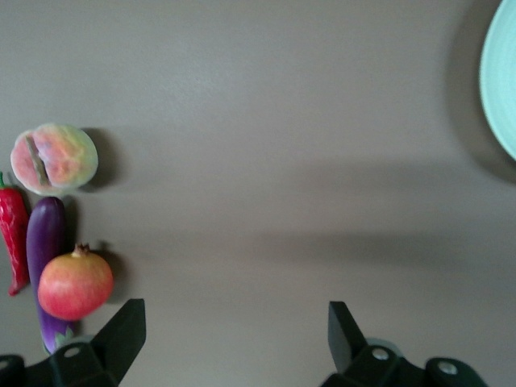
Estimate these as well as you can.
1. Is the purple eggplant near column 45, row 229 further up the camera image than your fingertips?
Yes.
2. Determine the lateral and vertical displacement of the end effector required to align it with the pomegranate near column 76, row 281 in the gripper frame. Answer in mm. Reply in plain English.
The in-plane displacement from the gripper axis to the pomegranate near column 76, row 281 amounts to 191 millimeters to the left and 57 millimeters down.
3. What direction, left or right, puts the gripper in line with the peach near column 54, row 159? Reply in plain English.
Looks like left.
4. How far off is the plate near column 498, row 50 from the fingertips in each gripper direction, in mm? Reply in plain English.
Shift 226 millimeters to the right, 175 millimeters up and 133 millimeters forward.
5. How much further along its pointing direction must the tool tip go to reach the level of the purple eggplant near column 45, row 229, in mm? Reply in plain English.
201 millimeters ahead.
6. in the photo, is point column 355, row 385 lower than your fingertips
Yes.
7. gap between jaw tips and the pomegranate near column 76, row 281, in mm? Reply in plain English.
The gap is 264 millimeters.
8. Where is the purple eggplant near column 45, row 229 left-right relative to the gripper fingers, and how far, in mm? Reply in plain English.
I'd say 238 millimeters to the left.
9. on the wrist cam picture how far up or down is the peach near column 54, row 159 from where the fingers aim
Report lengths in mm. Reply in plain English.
Target offset 78 millimeters up.
